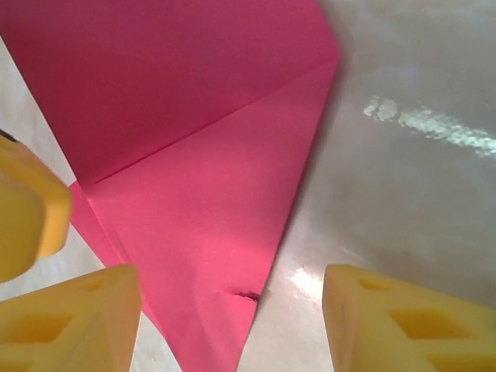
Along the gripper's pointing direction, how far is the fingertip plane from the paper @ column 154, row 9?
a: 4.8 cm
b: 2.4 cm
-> a
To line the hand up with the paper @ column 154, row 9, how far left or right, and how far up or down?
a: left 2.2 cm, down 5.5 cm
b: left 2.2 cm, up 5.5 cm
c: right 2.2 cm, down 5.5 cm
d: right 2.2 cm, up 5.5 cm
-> b
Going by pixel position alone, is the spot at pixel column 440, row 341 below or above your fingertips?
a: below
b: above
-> a
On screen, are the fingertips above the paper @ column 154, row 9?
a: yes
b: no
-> b
